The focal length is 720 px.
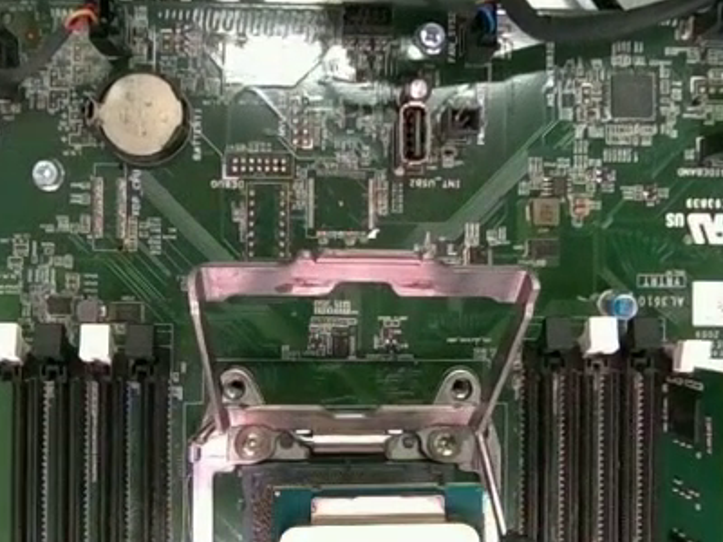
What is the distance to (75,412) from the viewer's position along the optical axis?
170 millimetres

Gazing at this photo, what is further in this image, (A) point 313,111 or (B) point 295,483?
(A) point 313,111

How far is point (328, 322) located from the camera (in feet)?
0.587

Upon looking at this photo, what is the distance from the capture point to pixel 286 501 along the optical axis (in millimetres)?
152

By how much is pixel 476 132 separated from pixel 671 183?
5.3 cm

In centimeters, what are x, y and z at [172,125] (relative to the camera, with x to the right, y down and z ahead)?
(-4.5, -3.5, 17.1)

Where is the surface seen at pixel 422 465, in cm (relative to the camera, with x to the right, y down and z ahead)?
(1.4, 4.6, 17.0)

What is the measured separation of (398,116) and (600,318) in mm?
66

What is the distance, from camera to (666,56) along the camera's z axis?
187 mm

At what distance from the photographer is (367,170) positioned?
7.11 inches

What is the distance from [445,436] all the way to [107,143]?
109mm

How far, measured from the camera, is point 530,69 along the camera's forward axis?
184mm

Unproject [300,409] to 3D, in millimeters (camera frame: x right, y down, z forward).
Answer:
(-15, 34, 176)

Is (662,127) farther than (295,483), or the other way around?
(662,127)

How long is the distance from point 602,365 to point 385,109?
8.3 centimetres

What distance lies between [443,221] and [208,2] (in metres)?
0.081

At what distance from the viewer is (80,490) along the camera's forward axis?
6.73 inches

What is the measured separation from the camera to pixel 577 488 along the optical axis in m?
0.179

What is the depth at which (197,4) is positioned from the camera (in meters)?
0.179

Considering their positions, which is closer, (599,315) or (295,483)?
(295,483)

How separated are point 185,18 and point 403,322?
94mm
